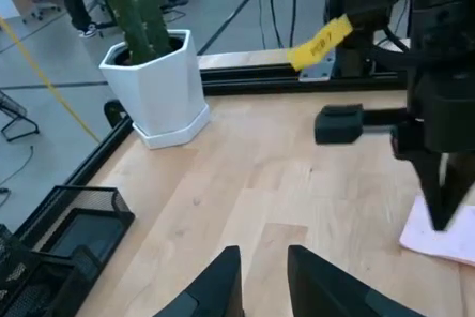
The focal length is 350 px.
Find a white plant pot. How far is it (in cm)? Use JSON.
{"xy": [156, 86], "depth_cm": 47.9}
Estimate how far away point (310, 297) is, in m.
0.083
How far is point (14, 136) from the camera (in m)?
2.729
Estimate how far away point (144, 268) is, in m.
0.392
